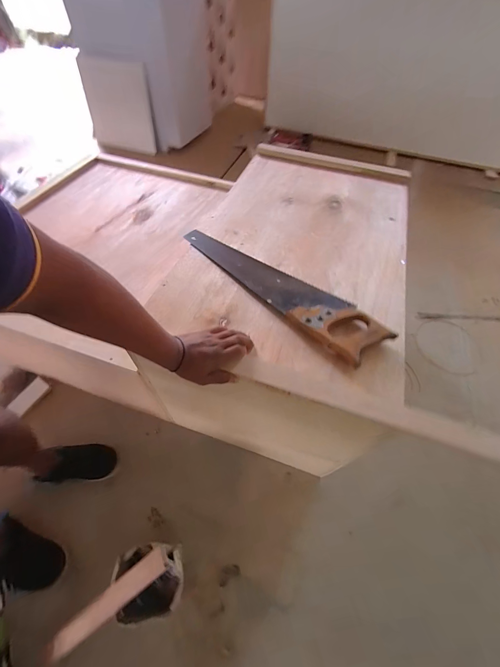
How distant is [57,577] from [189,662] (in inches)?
15.12

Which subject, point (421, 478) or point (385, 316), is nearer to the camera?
point (385, 316)

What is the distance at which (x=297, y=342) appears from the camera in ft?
1.727

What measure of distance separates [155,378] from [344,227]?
628 mm

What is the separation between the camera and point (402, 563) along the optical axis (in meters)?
0.773

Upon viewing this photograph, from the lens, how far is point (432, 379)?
111.1cm

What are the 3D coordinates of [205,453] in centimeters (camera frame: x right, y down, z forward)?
(-14.6, 39.8, 90.7)

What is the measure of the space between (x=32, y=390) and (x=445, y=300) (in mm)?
1778

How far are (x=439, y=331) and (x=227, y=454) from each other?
1.062m

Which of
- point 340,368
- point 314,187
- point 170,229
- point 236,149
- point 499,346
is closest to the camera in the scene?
point 340,368

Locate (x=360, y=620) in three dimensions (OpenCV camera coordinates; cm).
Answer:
(27.0, 69.8, 66.8)

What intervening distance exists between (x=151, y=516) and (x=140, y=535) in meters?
0.049

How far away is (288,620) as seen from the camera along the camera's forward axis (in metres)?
0.687

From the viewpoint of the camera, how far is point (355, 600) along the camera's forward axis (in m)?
0.715

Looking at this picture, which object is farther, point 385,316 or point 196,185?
point 196,185

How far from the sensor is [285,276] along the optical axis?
0.630m

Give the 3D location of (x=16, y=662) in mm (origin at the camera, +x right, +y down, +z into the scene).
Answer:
(-532, 749, 625)

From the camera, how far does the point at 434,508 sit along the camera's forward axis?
875 millimetres

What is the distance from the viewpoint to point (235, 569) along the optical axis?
2.395 feet

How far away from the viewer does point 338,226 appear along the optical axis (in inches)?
29.26

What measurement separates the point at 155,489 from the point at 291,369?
0.662m

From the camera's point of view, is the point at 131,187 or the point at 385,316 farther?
the point at 131,187

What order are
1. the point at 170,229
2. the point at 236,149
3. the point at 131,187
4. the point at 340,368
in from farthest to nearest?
the point at 236,149 > the point at 131,187 > the point at 170,229 > the point at 340,368
